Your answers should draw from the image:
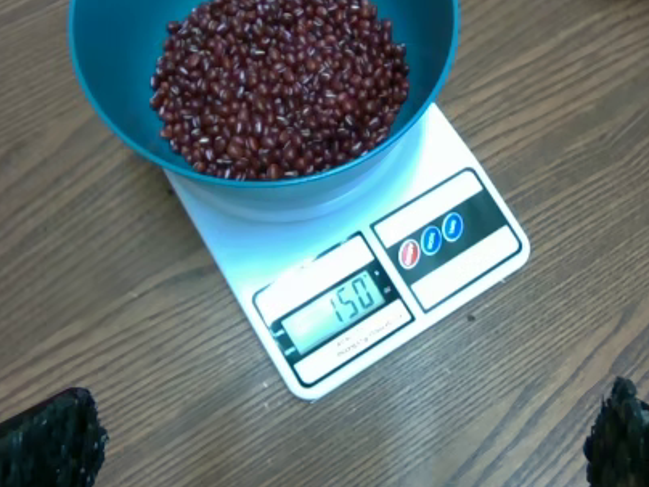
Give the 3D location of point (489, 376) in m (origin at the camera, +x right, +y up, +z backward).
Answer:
(0.090, -0.072, -0.279)

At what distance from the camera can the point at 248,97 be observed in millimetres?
262

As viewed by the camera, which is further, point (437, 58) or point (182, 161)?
point (182, 161)

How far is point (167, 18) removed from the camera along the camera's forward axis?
281 millimetres

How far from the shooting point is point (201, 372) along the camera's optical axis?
0.285m

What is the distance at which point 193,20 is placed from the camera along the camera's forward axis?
0.283m

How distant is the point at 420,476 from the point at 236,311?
0.130 meters

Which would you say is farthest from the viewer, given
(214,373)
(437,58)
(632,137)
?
(632,137)

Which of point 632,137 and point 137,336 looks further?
point 632,137

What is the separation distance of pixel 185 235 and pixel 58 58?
0.488ft

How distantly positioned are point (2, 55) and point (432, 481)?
0.364 meters

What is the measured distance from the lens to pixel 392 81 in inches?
10.63

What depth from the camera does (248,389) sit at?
28.1cm

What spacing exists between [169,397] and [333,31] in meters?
0.214

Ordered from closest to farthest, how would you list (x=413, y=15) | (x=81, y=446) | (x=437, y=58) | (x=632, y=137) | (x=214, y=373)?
(x=81, y=446), (x=437, y=58), (x=413, y=15), (x=214, y=373), (x=632, y=137)

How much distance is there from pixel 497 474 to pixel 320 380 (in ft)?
0.343

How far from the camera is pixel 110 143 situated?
0.322 m

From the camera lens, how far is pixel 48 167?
319 mm

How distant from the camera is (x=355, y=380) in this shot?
280 mm

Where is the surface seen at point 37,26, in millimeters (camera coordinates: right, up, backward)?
(-186, 141, -347)

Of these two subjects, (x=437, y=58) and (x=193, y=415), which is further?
(x=193, y=415)

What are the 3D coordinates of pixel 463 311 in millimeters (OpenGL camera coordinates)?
(78, -38, -289)

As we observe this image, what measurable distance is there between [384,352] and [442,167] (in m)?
0.107
